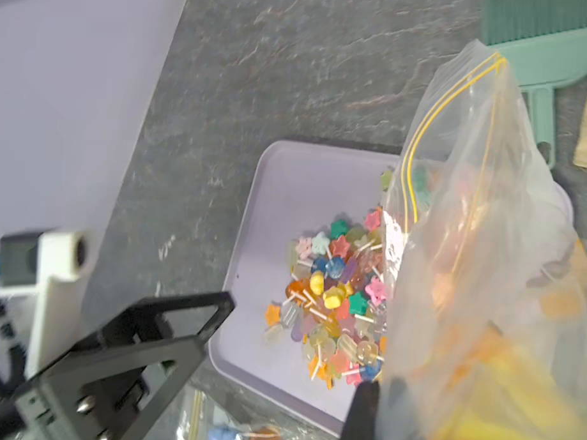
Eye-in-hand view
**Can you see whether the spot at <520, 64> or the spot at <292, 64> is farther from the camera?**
the spot at <292, 64>

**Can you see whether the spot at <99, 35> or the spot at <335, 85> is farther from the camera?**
the spot at <99, 35>

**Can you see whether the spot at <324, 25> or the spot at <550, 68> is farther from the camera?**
the spot at <324, 25>

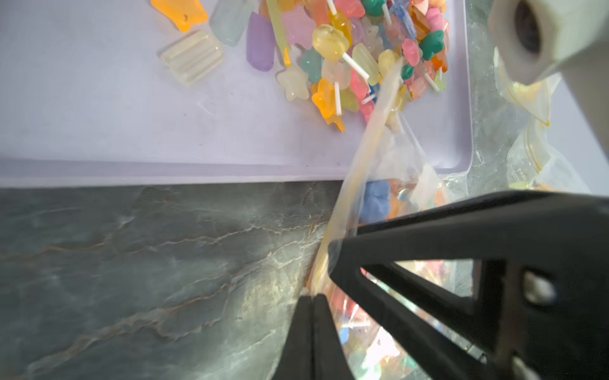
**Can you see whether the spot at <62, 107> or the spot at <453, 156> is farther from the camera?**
the spot at <453, 156>

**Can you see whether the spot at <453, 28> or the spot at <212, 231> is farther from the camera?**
the spot at <453, 28>

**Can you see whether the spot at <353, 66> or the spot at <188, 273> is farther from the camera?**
the spot at <353, 66>

